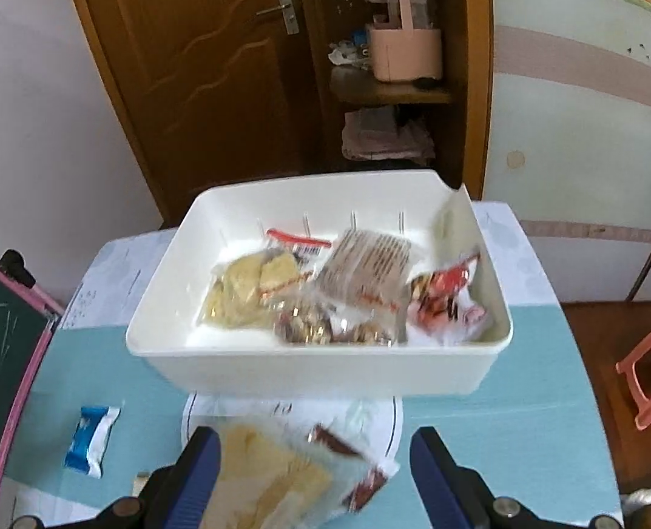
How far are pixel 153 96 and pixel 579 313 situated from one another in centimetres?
185.2

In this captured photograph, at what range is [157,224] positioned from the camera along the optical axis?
1.69m

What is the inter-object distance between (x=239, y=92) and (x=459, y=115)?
2.988 feet

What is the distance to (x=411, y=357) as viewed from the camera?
0.805 feet

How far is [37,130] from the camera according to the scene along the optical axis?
912 mm

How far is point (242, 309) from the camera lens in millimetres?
342

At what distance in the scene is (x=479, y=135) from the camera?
0.77m

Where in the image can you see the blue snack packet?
(93, 440)

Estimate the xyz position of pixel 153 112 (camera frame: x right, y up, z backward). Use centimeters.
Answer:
(-71.6, 68.4, -138.0)

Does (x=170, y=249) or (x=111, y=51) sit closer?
(x=170, y=249)

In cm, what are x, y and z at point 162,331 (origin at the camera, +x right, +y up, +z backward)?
(-15.9, -6.1, -33.3)

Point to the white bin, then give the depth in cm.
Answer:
[314,361], 26.0 cm

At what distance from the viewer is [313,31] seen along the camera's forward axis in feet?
3.79

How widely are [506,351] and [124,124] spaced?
65.24 inches

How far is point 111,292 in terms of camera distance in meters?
0.47

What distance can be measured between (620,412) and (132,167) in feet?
6.90

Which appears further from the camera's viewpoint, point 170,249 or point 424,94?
point 424,94

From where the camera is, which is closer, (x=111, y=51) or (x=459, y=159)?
(x=459, y=159)

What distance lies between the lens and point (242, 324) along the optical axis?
0.38 m

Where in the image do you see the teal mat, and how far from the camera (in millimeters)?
(496, 440), 260 millimeters
